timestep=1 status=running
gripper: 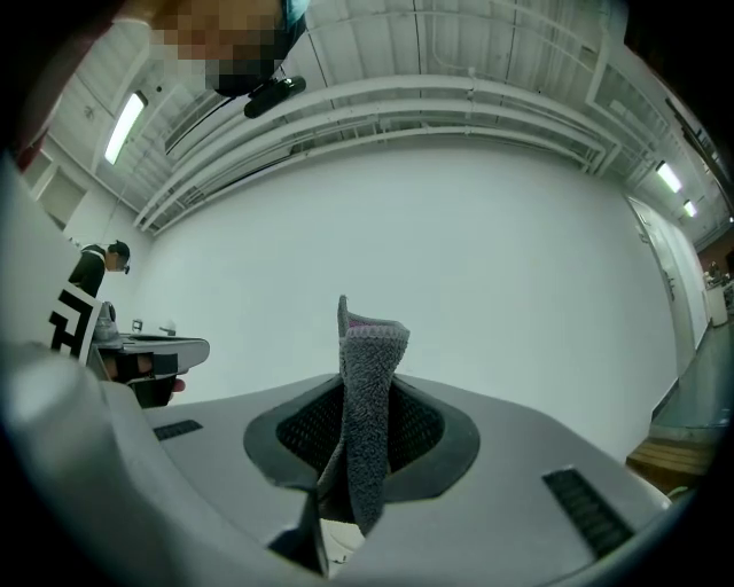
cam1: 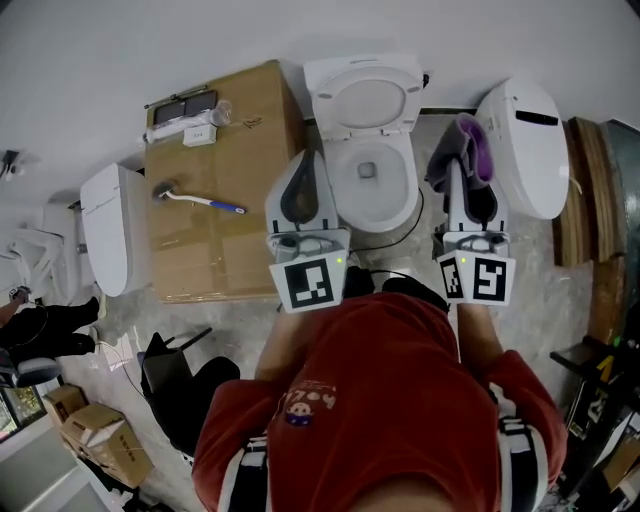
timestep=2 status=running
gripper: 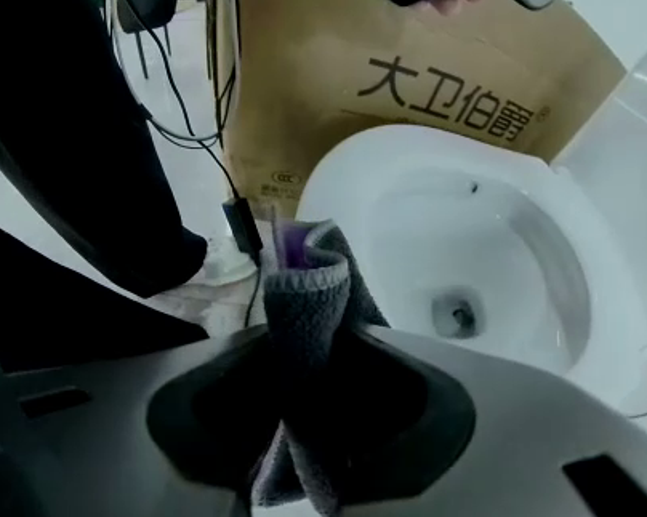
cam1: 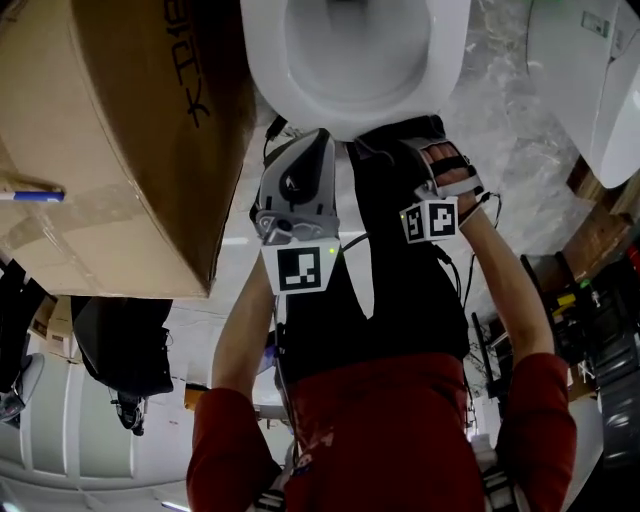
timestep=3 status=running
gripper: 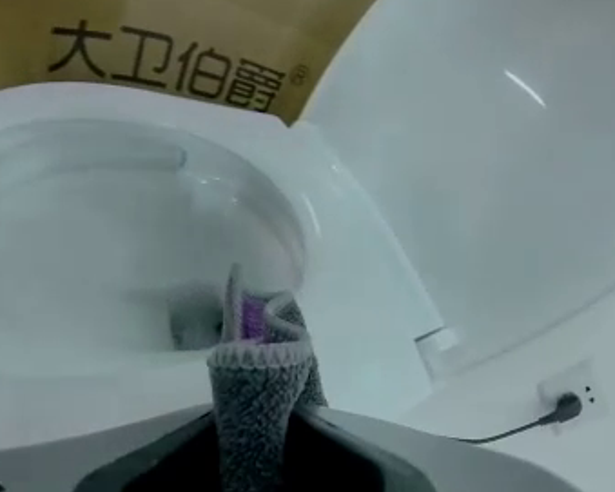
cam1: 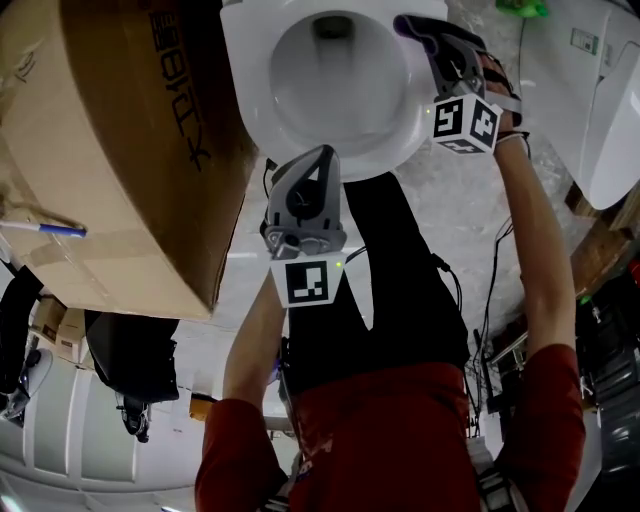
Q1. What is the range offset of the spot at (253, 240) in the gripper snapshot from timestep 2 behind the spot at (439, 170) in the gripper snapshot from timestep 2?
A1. 19.7 centimetres.

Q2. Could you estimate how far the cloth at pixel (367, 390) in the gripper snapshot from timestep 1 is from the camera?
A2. 8.0 centimetres.

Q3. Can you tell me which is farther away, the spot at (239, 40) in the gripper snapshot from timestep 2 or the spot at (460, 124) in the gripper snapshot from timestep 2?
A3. The spot at (460, 124) in the gripper snapshot from timestep 2.

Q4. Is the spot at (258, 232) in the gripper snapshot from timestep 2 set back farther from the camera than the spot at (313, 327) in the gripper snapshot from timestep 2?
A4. Yes.

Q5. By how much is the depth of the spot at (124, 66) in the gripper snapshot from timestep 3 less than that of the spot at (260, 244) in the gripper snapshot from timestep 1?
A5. 70.6 centimetres.

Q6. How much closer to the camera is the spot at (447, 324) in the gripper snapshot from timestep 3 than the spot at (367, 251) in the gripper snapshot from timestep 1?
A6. 63.2 centimetres.

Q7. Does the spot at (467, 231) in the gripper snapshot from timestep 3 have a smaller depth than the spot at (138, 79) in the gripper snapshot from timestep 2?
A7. Yes.

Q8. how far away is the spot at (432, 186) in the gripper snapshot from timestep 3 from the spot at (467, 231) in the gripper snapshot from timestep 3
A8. 4.9 centimetres.

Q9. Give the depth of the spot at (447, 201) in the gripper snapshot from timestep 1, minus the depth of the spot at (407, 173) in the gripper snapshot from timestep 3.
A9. 61.2 centimetres.

